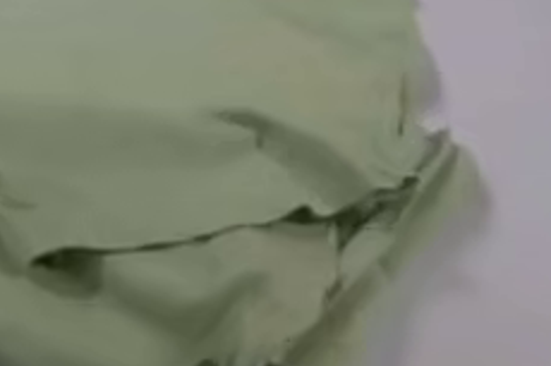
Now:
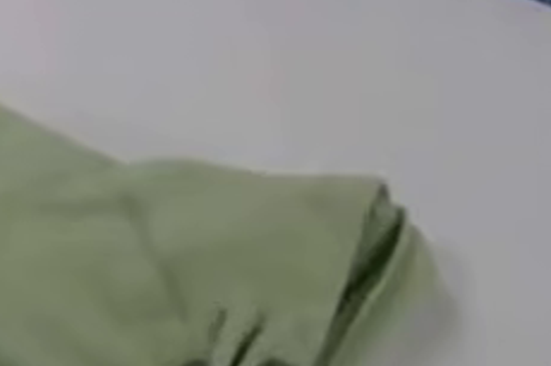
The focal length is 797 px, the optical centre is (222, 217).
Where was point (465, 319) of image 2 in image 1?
[502, 186]
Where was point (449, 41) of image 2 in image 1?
out of view
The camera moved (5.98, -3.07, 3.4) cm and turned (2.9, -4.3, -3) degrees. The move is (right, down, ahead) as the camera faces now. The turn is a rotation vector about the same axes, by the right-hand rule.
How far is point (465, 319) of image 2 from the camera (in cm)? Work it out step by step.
Match in image 1: (502, 186)
Lens distortion: small
Corrected for the turn = (502, 186) rotated by (-2.9, 4.3, 3) degrees = (571, 243)
Parallax in x = 571 − 465 = 106 px
Pixels from centre = 571 − 222 = 349 px
Depth = (focal length × move right − pixels from centre × move ahead) ÷ parallax = (797 × 5.98 − 349 × 3.4) ÷ 106 = (4766.06 − 1186.6) ÷ 106 = 3579.46 ÷ 106 = 33.8 cm
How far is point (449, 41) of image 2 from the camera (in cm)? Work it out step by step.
Match in image 1: out of view, so can't triangulate
Estimated depth ≈ 51.2 cm
